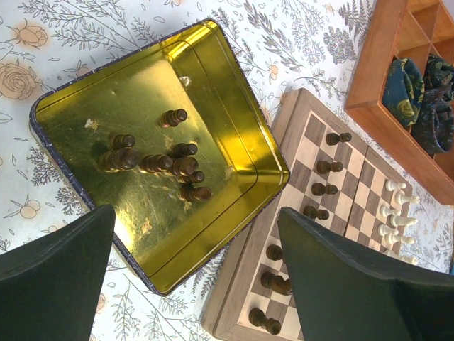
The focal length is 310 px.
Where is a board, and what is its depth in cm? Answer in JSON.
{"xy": [306, 121], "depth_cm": 35.6}
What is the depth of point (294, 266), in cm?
12.4
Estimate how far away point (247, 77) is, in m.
0.344
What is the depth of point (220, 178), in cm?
31.7
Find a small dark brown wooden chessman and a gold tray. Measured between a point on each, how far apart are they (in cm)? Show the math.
Small dark brown wooden chessman: pixel (335, 138), depth ≈ 36.5 cm
Gold tray: pixel (172, 231), depth ≈ 28.8 cm
Gap in the image plane ≈ 21.1 cm
Depth gap = 36.5 - 28.8 = 7.7 cm
Total distance = √(gap in the image plane² + depth gap²) = √(21.1² + 7.7²) = 22.5 cm
